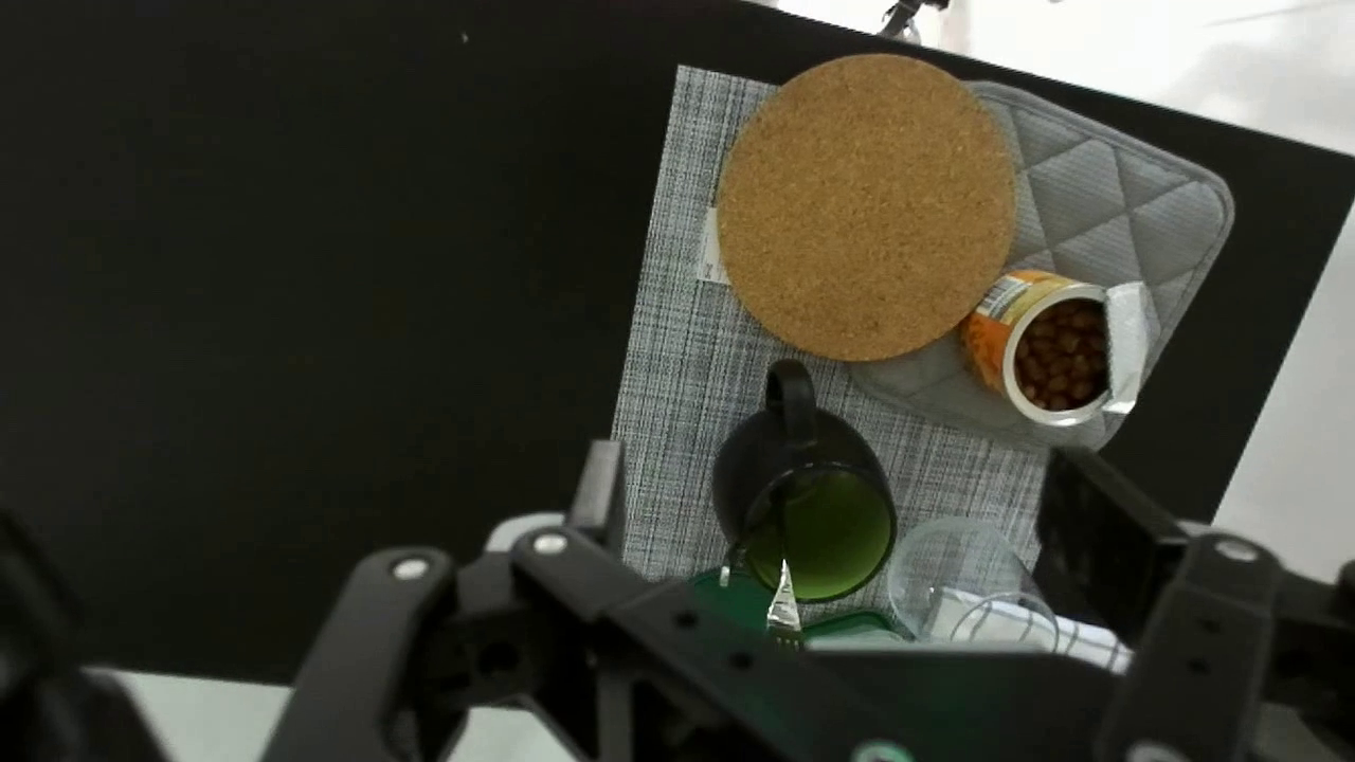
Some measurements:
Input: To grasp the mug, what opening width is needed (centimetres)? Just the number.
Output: 9.8
